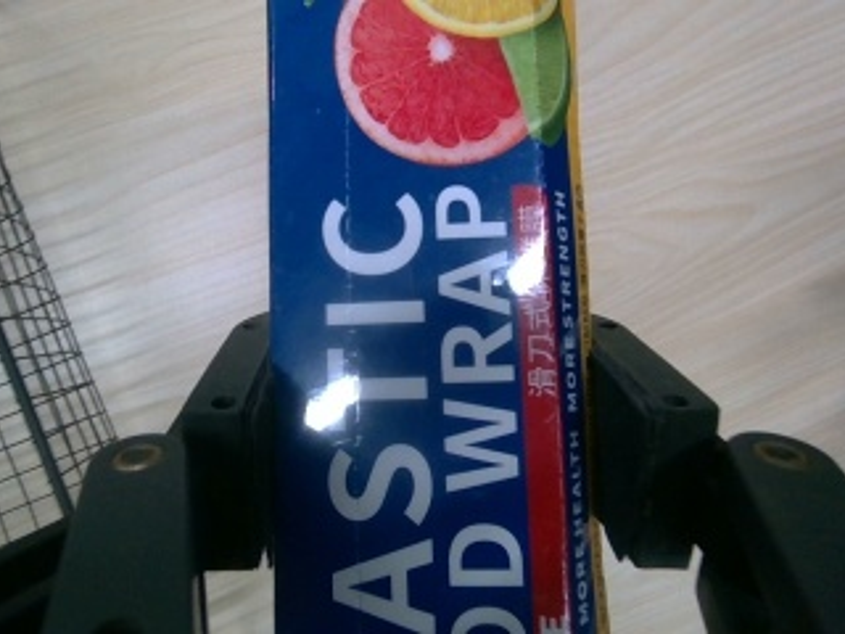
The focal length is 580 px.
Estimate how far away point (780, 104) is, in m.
0.334
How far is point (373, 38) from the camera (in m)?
0.085
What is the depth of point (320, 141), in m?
0.085
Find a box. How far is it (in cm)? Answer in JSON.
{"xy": [429, 270], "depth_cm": 8.2}
